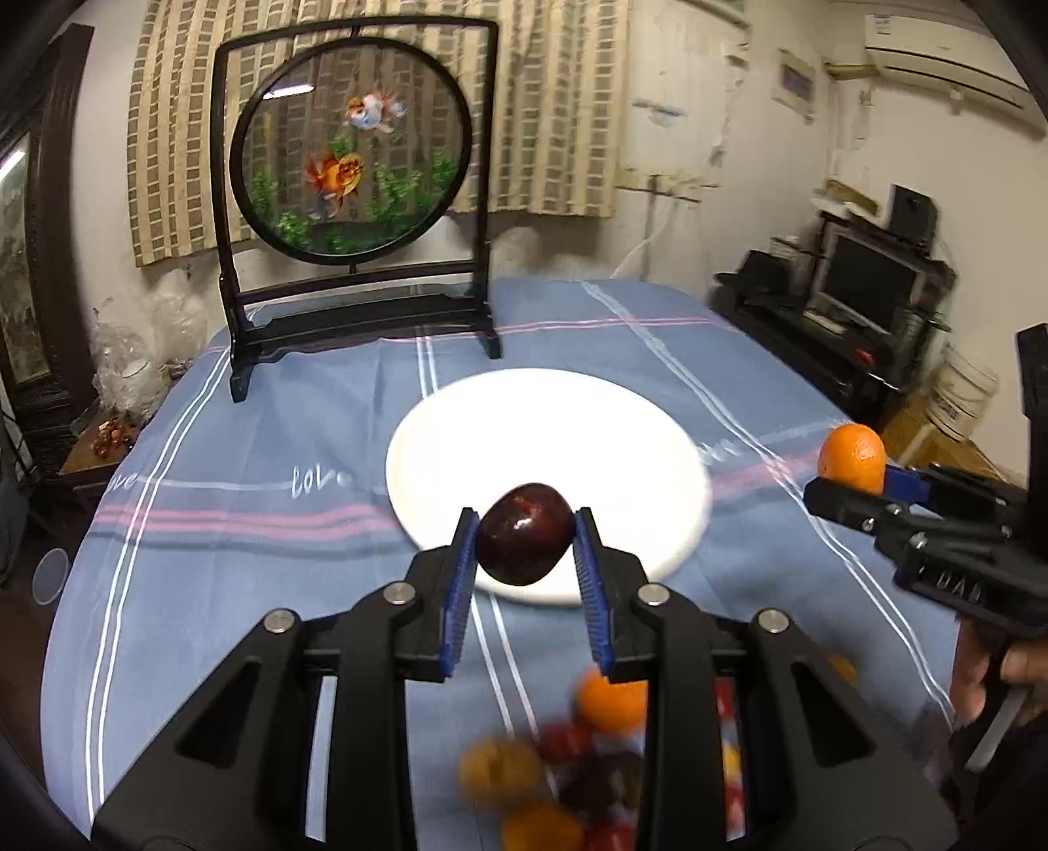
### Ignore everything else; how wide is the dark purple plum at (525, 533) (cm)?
3.0 centimetres.

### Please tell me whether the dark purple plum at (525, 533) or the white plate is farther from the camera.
The white plate.

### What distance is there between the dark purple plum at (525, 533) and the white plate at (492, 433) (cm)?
26.8 centimetres.

